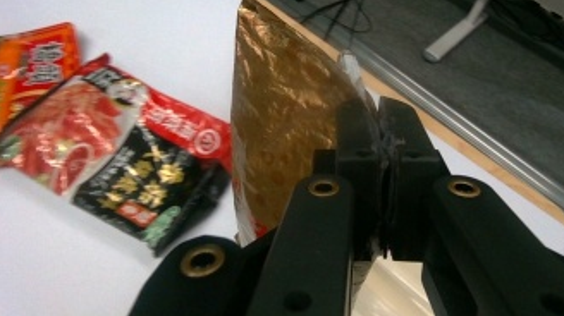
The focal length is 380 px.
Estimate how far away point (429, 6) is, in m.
1.816
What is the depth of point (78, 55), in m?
0.449
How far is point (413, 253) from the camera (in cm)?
8.3
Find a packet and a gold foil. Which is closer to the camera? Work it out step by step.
Packet: at (126, 151), depth ≈ 37.0 cm
Gold foil: at (293, 117), depth ≈ 11.3 cm
Comparison: 11.3 < 37.0
Answer: gold foil
